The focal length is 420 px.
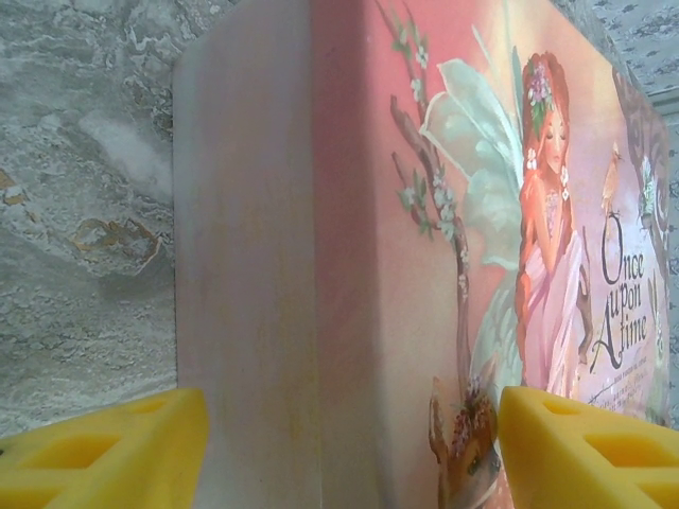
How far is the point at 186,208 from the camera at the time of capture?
119 mm

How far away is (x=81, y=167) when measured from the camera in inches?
4.34

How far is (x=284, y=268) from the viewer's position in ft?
0.277

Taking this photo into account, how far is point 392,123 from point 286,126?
2.3 centimetres

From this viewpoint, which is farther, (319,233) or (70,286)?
(70,286)

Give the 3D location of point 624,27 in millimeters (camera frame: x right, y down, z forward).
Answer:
(320, -261, 471)

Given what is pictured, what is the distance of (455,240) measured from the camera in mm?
82

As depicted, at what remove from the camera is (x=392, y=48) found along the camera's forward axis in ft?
0.233

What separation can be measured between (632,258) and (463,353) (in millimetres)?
138

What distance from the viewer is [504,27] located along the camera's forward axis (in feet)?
0.323

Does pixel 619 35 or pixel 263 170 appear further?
pixel 619 35

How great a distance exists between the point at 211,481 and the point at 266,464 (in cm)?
2.7

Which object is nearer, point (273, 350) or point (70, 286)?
point (273, 350)

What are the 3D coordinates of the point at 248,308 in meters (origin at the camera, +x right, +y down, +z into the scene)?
(-0.022, 0.012, 0.095)

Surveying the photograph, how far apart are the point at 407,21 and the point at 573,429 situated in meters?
0.077

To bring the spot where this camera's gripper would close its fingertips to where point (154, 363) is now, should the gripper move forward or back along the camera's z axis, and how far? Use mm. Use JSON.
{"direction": "forward", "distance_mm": 30}

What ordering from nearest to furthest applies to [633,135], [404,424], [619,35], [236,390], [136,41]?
[404,424] < [236,390] < [136,41] < [633,135] < [619,35]

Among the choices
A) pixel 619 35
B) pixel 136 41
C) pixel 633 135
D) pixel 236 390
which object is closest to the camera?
pixel 236 390

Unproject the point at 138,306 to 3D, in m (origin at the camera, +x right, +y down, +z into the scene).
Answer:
(-0.060, 0.015, 0.119)

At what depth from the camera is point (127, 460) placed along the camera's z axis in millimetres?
62

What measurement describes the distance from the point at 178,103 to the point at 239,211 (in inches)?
1.93

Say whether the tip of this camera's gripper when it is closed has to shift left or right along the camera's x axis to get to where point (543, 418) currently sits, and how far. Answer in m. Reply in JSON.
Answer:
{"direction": "right", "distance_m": 0.034}

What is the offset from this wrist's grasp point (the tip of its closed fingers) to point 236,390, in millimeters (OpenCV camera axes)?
(-27, -3, 5)

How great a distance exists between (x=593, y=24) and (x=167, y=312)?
0.487 meters

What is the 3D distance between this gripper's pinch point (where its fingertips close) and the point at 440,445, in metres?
0.024

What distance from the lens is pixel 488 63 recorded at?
0.092 m

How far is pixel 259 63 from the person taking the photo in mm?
89
